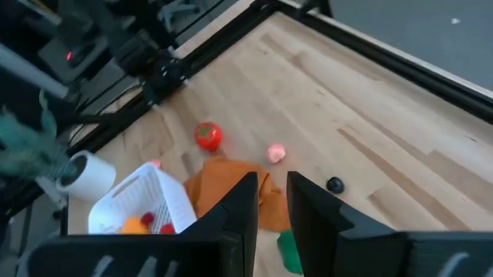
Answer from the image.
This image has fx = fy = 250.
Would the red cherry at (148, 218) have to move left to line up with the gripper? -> no
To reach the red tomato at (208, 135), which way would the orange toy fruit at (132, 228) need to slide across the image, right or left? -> right
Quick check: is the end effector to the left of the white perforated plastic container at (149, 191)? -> no
